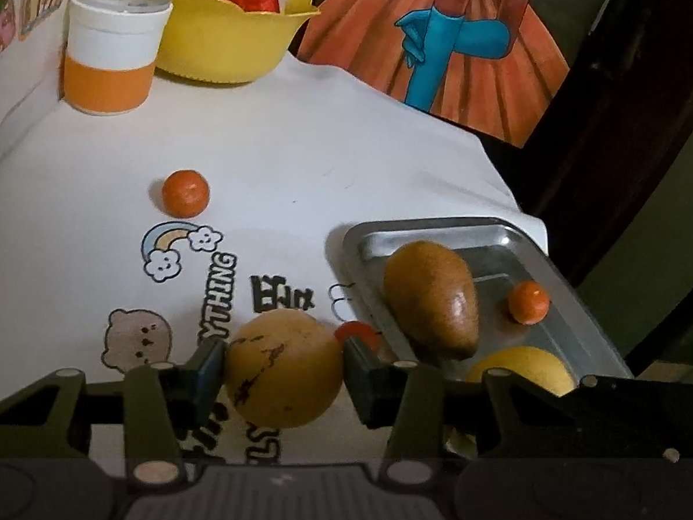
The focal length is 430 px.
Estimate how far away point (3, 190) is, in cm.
22.8
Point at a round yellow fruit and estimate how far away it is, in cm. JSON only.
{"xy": [279, 380], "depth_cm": 13.5}
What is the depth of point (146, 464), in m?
0.062
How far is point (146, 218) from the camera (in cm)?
25.5
